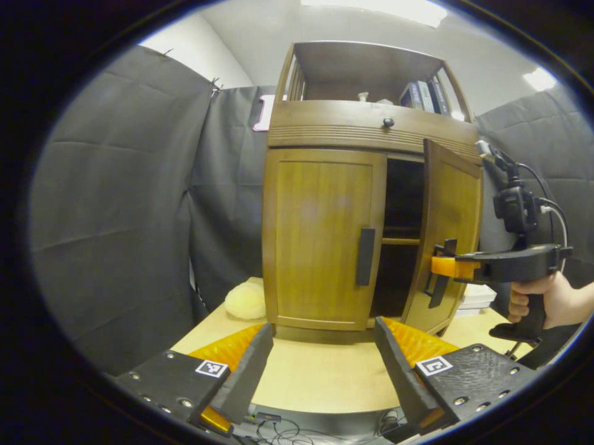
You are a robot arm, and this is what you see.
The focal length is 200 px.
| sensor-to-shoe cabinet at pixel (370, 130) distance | 41.6 centimetres |
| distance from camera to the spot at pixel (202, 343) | 48.2 centimetres |
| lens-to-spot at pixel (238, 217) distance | 109.5 centimetres |
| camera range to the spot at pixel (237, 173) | 109.6 centimetres |
